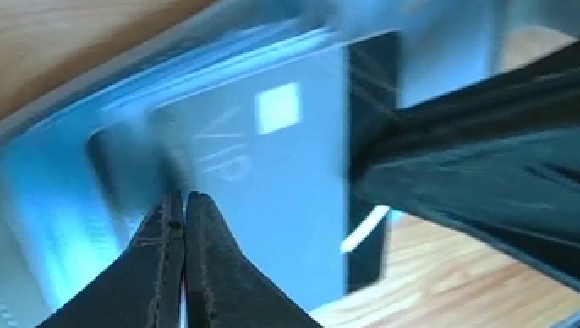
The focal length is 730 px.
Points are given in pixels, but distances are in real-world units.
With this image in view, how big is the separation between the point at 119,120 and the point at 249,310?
5.7cm

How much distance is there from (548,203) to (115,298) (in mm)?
114

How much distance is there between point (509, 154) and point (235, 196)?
0.189 ft

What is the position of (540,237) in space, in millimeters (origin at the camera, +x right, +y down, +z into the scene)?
(57, 17, 180)

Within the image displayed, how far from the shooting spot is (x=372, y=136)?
0.549 ft

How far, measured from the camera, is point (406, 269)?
26.7cm

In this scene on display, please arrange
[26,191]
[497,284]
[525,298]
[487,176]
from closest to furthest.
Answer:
[26,191]
[487,176]
[497,284]
[525,298]

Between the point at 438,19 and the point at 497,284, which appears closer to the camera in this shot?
the point at 438,19

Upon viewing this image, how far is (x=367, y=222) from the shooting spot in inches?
7.31

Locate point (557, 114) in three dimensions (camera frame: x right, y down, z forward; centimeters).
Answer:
(5.3, -1.0, 15.5)

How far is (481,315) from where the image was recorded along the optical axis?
33.9 cm

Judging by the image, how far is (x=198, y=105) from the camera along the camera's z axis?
0.455 feet

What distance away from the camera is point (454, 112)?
0.17 m

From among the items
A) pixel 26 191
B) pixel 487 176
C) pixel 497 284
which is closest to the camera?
pixel 26 191

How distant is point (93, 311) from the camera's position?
8.4cm

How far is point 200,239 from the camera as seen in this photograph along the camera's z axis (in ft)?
0.38

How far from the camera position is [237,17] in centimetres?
14.5

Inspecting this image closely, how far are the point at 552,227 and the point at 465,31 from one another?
0.05 m

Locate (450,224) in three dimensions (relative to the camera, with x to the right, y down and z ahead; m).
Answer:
(0.036, 0.014, 0.176)

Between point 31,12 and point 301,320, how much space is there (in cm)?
7.2

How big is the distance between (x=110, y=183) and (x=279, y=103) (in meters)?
0.04

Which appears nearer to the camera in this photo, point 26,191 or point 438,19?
point 26,191

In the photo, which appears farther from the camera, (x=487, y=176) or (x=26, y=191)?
(x=487, y=176)
